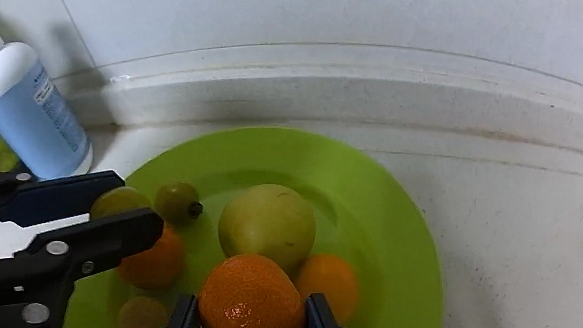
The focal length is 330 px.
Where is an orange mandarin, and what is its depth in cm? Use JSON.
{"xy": [252, 308], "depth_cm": 10.2}
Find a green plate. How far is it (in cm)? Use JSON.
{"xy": [404, 208], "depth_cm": 17.6}
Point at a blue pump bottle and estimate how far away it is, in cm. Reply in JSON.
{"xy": [31, 106], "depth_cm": 19.4}
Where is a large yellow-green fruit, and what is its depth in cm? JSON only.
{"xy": [266, 227], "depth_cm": 15.2}
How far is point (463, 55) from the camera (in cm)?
18.6
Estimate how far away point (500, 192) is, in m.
0.190
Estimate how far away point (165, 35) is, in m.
0.225
